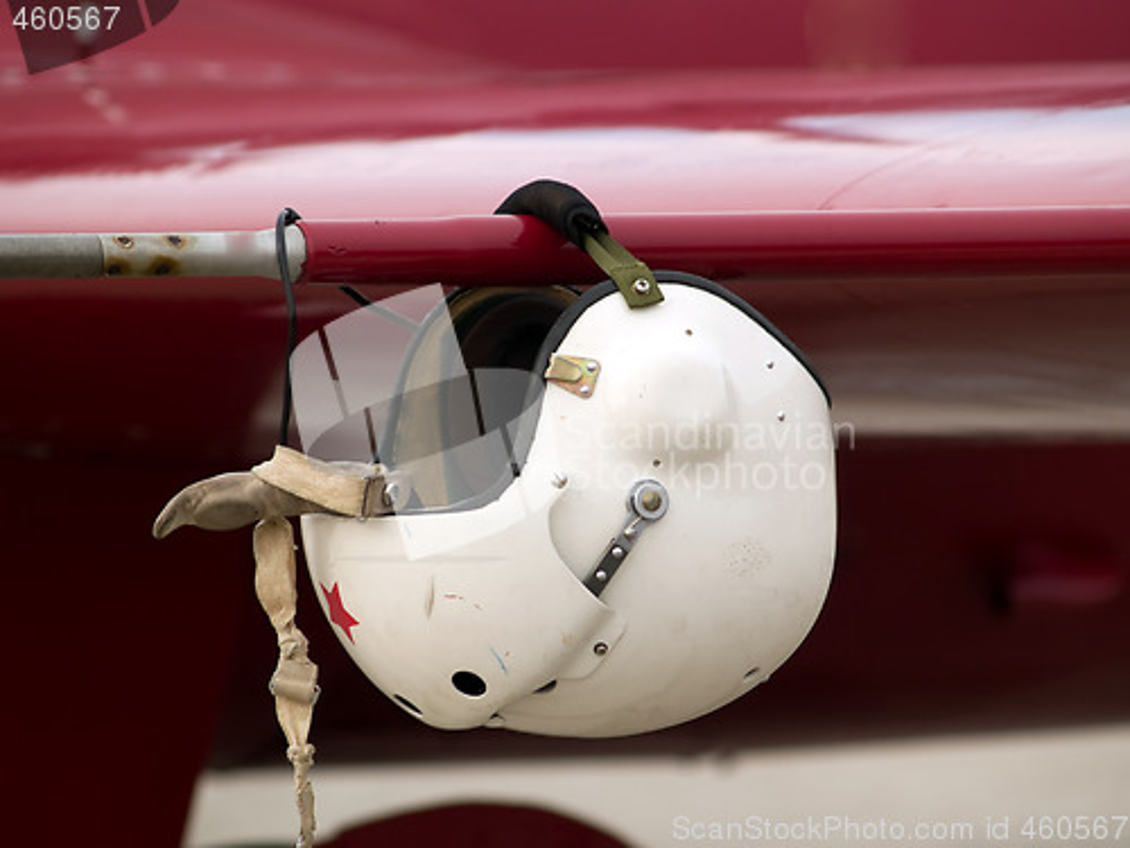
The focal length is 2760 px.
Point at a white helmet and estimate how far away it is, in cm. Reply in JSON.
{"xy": [572, 500], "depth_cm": 157.5}
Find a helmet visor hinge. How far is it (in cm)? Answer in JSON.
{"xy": [629, 534], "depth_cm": 157.7}
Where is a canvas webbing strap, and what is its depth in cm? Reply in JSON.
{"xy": [586, 236], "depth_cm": 160.5}
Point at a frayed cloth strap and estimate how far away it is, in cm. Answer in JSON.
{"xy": [328, 482], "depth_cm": 160.4}
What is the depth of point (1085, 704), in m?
1.903
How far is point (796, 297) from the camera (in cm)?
185.8
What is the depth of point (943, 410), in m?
1.869
